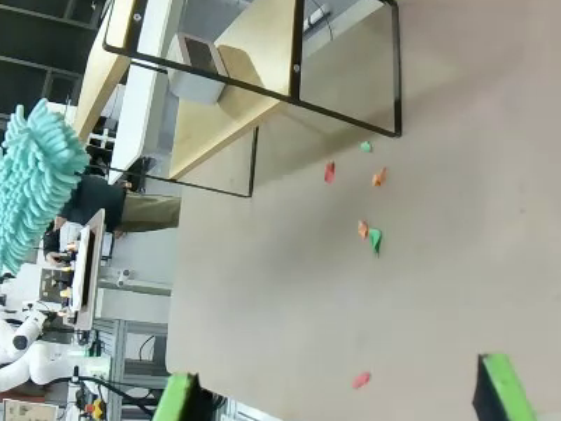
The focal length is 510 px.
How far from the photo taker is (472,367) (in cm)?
45.0

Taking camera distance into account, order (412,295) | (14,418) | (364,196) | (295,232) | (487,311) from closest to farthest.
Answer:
(487,311) → (412,295) → (364,196) → (295,232) → (14,418)

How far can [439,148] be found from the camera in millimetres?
559

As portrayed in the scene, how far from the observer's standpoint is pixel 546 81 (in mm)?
431

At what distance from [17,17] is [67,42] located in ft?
1.738

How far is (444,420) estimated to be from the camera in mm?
467

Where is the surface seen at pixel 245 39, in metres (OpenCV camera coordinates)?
(-0.046, -0.227, 0.649)

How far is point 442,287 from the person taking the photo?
515 millimetres

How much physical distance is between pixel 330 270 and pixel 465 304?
0.263 m

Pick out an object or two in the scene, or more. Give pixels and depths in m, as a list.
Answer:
- shelf (253, 65): 0.610 m

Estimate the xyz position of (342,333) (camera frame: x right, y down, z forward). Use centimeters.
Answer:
(8.3, 16.4, 66.1)

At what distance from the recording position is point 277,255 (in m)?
0.878

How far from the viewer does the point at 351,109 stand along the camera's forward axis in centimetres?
73.8

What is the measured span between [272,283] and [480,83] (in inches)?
19.85

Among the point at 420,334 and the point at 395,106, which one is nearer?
the point at 420,334

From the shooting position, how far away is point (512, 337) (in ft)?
1.375

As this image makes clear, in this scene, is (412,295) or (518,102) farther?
(412,295)

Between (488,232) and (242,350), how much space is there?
1.927ft
